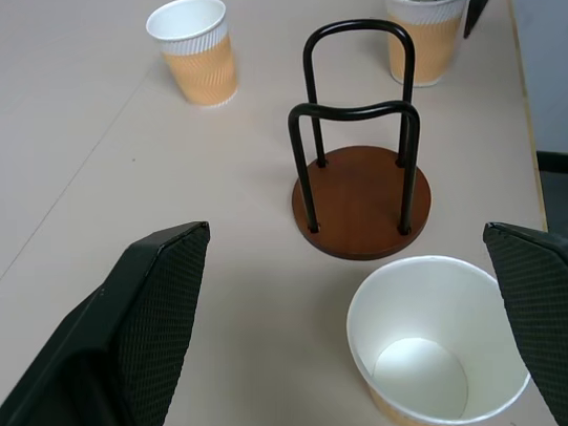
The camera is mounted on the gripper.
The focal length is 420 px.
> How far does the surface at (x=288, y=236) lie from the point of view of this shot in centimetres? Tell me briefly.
Around 30.8 cm.
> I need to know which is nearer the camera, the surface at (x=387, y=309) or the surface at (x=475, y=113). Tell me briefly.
That would be the surface at (x=387, y=309).
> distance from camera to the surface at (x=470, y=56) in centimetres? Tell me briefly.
39.5 cm from the camera.
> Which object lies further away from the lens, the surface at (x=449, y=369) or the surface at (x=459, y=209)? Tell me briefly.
It would be the surface at (x=459, y=209).
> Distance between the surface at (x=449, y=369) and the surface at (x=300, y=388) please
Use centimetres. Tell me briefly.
Roughly 8.7 cm in a straight line.
